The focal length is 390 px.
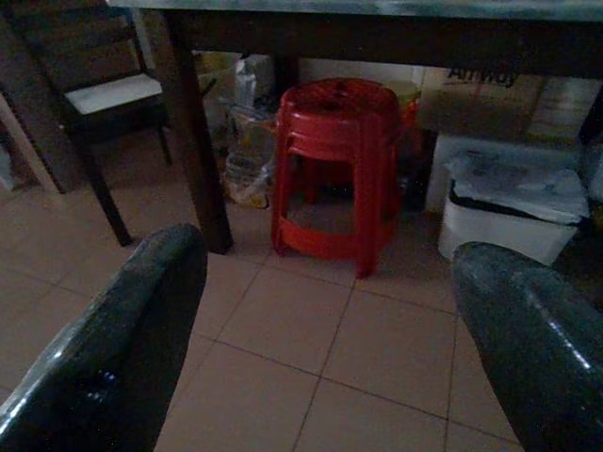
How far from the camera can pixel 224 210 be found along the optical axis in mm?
1134

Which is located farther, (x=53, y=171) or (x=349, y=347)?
(x=53, y=171)

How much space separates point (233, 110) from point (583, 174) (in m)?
1.01

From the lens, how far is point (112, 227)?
119.4cm

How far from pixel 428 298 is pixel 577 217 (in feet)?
1.30

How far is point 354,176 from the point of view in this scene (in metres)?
0.92

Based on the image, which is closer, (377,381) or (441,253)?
(377,381)

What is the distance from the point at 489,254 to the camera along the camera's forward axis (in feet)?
0.29

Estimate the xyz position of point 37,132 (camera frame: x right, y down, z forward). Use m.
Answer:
(-0.947, -0.325, 1.343)

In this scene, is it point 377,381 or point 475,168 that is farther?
point 475,168

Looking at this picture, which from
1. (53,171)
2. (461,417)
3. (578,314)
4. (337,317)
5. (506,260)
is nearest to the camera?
(578,314)

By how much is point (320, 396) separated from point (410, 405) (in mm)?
194

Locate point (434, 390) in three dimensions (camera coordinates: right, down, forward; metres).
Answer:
(0.286, 0.368, 0.849)

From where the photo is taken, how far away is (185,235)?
89 millimetres

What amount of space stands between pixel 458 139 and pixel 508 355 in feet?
3.72

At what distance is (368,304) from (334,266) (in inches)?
6.52

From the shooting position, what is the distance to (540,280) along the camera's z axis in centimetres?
7.4

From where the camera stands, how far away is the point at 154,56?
80.3 cm

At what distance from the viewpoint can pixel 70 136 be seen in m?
0.99

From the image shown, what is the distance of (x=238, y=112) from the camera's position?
46.39 inches

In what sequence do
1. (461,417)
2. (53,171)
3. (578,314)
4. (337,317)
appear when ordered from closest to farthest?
1. (578,314)
2. (461,417)
3. (337,317)
4. (53,171)

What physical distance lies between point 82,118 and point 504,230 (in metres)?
1.15

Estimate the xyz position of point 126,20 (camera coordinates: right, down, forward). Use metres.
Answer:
(-0.603, -0.688, 1.284)
